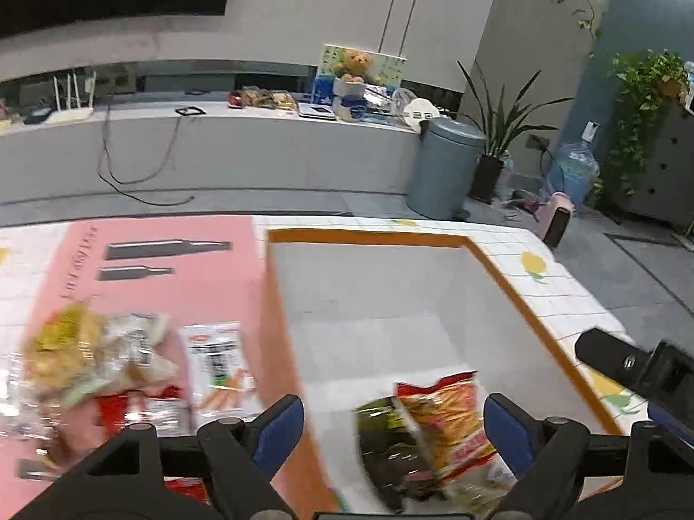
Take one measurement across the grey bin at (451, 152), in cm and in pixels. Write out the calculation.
True span ≈ 23.6 cm
Edge pixels: (416, 159), (472, 179)
Span in the image = √((472 − 416)² + (179 − 159)²) = 59 px
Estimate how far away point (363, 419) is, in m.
0.303
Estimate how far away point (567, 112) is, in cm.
204.1
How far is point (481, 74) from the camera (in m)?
1.756
